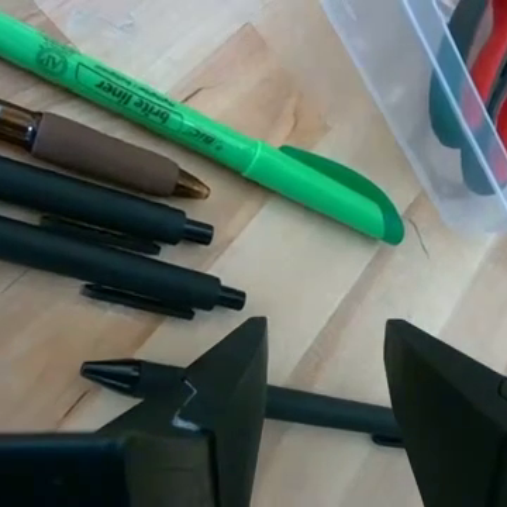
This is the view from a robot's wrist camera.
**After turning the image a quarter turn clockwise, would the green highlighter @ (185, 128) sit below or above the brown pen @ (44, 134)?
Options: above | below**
below

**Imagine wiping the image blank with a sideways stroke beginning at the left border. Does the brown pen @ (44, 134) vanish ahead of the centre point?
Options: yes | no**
yes

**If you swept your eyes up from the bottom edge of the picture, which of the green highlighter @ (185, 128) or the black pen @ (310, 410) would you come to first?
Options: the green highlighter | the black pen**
the black pen

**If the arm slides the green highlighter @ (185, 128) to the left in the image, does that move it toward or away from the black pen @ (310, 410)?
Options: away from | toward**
away from

